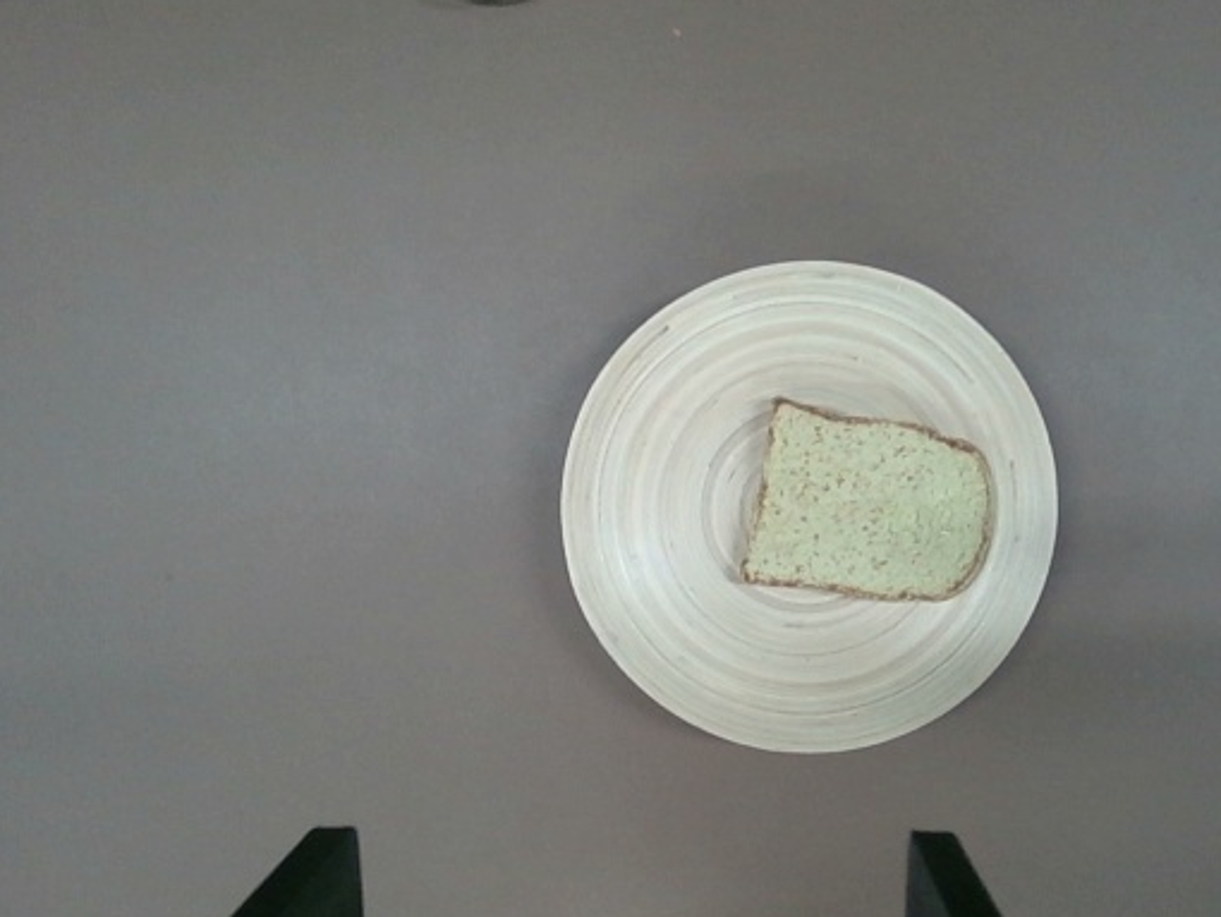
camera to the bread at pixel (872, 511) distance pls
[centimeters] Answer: About 57.0 centimeters.
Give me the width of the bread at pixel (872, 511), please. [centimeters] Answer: About 14.2 centimeters.
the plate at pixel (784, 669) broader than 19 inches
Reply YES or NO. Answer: NO.
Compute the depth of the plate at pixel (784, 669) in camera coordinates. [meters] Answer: About 0.594 meters.
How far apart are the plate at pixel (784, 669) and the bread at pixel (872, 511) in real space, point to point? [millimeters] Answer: About 115 millimeters.
